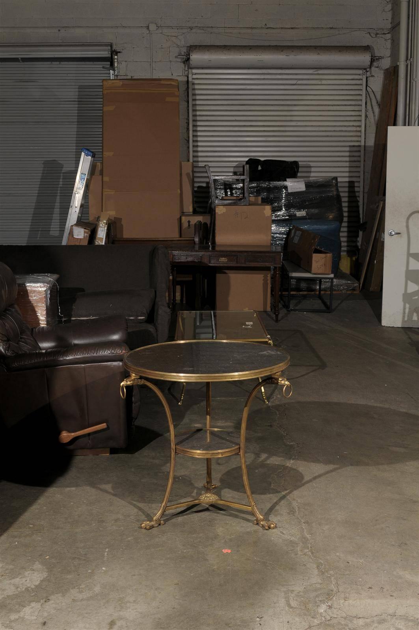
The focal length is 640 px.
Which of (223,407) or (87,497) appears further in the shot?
(223,407)

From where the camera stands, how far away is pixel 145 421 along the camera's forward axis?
12.5ft

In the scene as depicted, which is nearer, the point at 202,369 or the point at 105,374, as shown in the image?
the point at 202,369

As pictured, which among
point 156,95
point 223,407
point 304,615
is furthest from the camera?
point 156,95

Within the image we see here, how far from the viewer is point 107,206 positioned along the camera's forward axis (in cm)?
724

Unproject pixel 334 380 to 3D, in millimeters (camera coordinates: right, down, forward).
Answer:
(893, 468, 4605)

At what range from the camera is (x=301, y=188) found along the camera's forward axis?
8148 mm

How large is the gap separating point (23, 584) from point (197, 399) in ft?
7.15

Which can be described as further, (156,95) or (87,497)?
(156,95)

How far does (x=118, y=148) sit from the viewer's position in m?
7.30

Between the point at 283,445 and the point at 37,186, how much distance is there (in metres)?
6.74

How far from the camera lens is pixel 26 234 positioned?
908 cm

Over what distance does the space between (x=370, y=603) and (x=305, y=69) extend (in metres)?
7.96

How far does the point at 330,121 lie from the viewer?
8914mm

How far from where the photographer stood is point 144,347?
283cm

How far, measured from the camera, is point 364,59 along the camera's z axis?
28.3 feet

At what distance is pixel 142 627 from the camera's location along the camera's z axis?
1950 millimetres

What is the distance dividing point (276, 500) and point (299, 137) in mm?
7040

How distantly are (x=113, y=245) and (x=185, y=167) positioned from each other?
2.79 metres

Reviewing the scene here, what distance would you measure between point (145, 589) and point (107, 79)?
21.8 feet

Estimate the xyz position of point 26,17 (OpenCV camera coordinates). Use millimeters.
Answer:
(-2460, -4003, 8625)

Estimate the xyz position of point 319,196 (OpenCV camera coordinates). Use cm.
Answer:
(142, -153, 827)

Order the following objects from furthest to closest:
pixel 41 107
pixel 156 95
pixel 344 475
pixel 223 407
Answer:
pixel 41 107 → pixel 156 95 → pixel 223 407 → pixel 344 475
